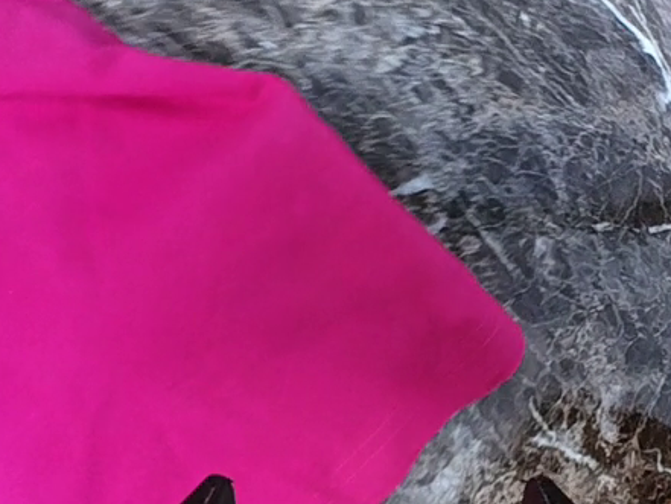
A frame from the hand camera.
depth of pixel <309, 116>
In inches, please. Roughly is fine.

About 6 inches

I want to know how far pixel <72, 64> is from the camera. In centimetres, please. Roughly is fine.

About 14 centimetres

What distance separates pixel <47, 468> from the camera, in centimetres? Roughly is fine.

About 15 centimetres

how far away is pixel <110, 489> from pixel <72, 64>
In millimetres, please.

About 144 millimetres

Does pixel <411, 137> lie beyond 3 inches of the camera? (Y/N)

Y

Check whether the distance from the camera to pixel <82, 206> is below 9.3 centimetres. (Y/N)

N

